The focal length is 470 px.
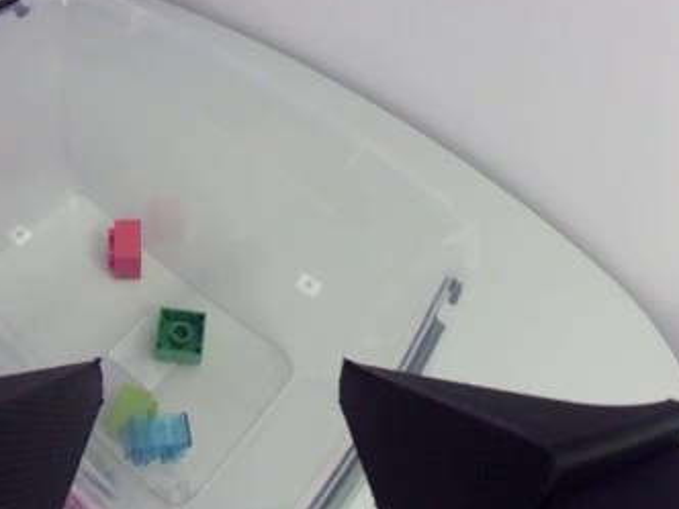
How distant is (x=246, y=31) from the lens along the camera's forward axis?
53.9 cm

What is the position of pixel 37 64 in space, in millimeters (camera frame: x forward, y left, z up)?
(227, 180, 122)

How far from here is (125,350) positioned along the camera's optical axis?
287mm

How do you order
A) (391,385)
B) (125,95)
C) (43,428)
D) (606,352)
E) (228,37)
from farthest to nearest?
(228,37) → (606,352) → (125,95) → (391,385) → (43,428)

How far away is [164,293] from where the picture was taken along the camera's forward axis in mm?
321

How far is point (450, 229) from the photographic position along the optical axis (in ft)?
0.673

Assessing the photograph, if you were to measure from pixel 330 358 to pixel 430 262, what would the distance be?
0.122 m

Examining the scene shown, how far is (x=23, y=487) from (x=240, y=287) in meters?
0.246

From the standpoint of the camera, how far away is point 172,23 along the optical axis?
0.215 meters

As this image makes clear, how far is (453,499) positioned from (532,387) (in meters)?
0.380

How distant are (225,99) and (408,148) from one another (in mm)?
321

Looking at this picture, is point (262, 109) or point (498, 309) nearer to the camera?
point (262, 109)

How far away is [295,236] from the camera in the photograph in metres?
0.253

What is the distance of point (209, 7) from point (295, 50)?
0.130 meters

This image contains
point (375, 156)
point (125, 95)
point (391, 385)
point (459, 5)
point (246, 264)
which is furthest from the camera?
point (459, 5)

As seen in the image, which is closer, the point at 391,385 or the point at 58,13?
the point at 391,385

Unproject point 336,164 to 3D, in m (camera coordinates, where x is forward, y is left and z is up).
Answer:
(0.217, 0.001, 0.042)

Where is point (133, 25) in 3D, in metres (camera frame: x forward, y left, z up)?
(0.214, 0.106, 0.127)

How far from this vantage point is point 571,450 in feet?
0.161

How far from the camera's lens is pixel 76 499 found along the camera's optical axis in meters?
0.098

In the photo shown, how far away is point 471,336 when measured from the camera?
15.89 inches

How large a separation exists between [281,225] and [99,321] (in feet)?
0.497
